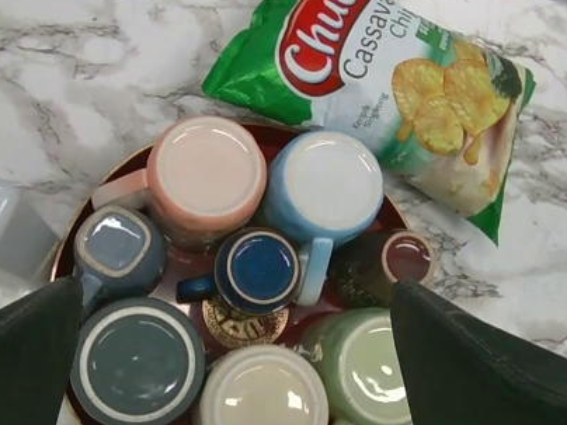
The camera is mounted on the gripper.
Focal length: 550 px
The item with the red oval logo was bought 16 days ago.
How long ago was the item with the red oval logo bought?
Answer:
It was bought 16 days ago.
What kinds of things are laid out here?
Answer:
Upside-down mugs, a round tray, a bag of cassava chips
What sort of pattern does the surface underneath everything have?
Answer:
It has a white marble pattern with grey veins.
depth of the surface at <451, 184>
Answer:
45.3 centimetres
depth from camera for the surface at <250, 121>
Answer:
46.3 centimetres
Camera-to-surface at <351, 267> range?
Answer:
42.8 centimetres
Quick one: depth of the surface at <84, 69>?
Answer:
46.7 centimetres
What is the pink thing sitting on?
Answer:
The pink mug is sitting on a round, dark red tray.
